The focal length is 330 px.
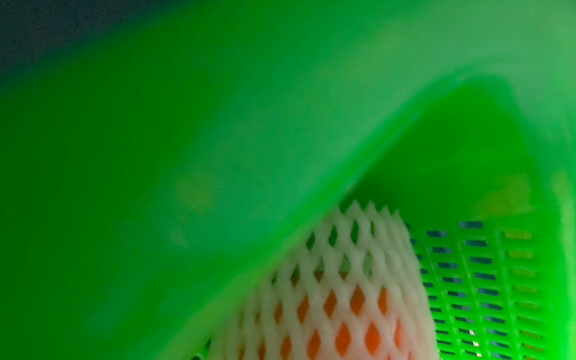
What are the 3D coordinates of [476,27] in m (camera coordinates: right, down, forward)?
(0.033, -0.024, 0.057)

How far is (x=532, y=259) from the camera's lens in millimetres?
88

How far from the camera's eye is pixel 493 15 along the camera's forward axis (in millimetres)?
57

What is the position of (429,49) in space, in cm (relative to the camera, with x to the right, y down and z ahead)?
(2.4, -2.0, 5.5)

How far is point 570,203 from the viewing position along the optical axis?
0.248ft

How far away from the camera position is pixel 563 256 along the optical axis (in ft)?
0.269

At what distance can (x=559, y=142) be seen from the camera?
6.9 centimetres

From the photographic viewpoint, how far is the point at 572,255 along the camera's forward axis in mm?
81

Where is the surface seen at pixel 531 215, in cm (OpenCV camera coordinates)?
(6.7, 0.9, 8.1)

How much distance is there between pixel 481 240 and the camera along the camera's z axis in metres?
0.096

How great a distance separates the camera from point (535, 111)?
0.065 metres

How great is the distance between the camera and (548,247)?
0.083 meters
